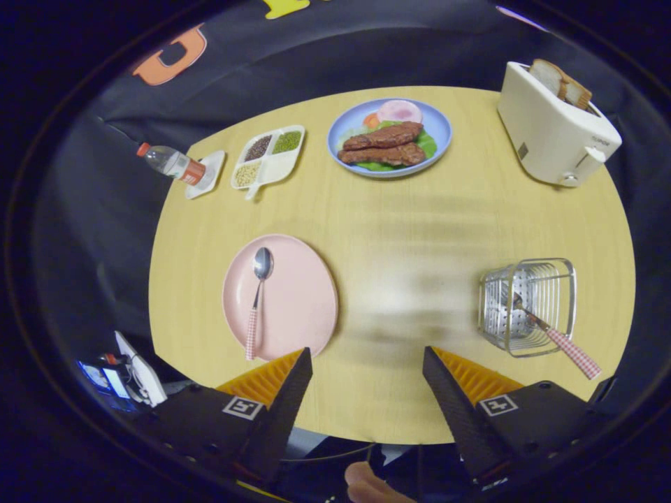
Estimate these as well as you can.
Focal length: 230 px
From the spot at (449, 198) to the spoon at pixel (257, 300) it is 33.0 cm.
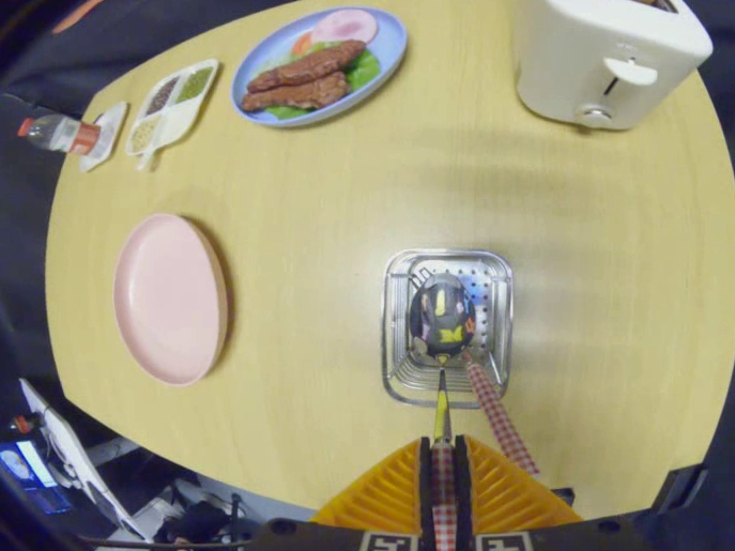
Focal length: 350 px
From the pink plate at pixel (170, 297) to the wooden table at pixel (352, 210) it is 25.3 cm.
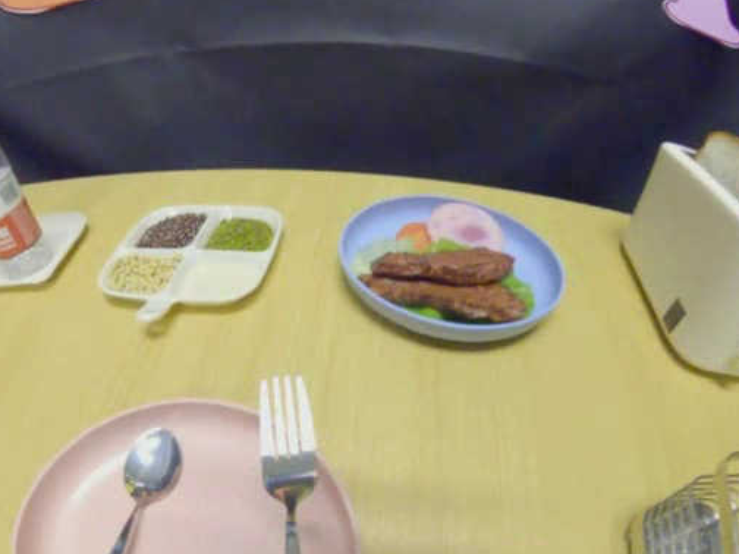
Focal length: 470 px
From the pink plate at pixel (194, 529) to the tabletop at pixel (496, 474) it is 19.8 cm.
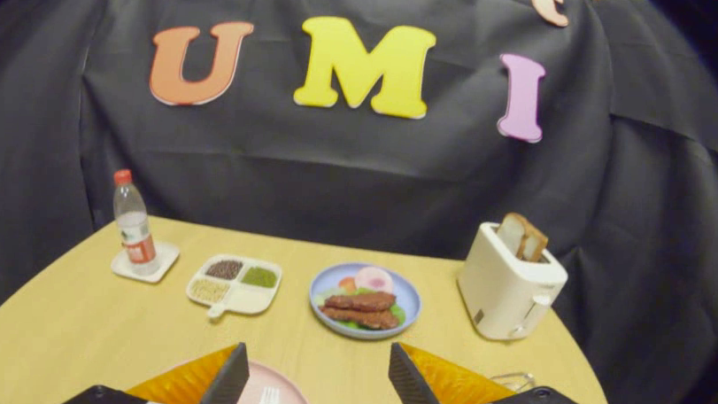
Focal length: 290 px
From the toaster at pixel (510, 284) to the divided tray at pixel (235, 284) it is 47.3 cm.
